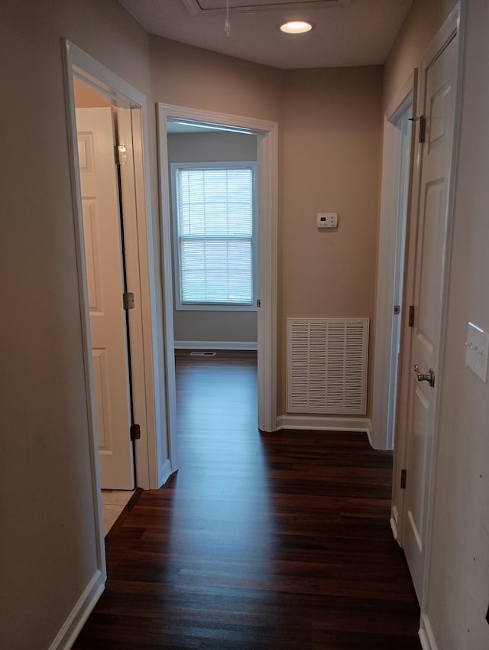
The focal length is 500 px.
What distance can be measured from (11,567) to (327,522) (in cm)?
159

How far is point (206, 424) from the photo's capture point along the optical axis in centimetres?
385

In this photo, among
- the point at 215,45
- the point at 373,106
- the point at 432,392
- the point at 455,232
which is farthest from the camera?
the point at 373,106

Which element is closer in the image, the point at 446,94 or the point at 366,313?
the point at 446,94

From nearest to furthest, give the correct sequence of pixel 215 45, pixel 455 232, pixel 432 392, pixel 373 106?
pixel 455 232 → pixel 432 392 → pixel 215 45 → pixel 373 106

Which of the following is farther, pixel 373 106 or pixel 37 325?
pixel 373 106

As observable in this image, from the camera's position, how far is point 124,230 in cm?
260

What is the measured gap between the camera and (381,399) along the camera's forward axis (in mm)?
3375

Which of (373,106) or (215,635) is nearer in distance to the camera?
(215,635)

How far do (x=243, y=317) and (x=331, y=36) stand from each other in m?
3.87

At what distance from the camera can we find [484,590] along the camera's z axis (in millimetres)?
1215

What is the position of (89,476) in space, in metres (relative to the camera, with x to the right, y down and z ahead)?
(-0.61, 0.60, 1.97)

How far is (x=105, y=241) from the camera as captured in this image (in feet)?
8.45

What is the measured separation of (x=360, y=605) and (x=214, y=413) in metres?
2.26

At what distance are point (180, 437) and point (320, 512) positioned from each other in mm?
1329

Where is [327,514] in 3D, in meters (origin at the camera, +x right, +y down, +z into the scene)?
(0.44, 1.00, 2.62)

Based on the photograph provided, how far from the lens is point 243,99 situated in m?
3.09

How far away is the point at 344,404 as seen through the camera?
3697 mm

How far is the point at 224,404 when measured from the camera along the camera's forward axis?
14.1 feet

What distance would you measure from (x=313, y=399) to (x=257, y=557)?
62.6 inches

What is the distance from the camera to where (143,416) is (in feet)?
9.14

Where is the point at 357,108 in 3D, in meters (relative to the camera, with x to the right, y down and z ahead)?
(0.76, -1.45, 3.31)

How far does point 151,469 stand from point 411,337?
5.36ft
